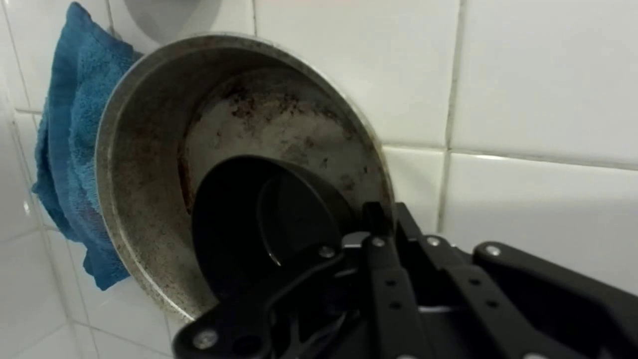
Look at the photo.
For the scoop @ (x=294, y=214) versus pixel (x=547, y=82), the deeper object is the scoop @ (x=294, y=214).
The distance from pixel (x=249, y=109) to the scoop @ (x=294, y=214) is sixty-six millimetres.
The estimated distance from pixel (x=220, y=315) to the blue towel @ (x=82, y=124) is two hundred sixteen millimetres.
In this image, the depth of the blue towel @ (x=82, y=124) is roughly two hundred forty-five millimetres.
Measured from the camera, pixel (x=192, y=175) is two hundred twenty-nine millimetres away.
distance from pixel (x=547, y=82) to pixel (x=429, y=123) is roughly fifty-four millimetres
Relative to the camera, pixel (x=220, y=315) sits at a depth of ninety-two millimetres.
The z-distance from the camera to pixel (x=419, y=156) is one hundred ninety-seven millimetres.
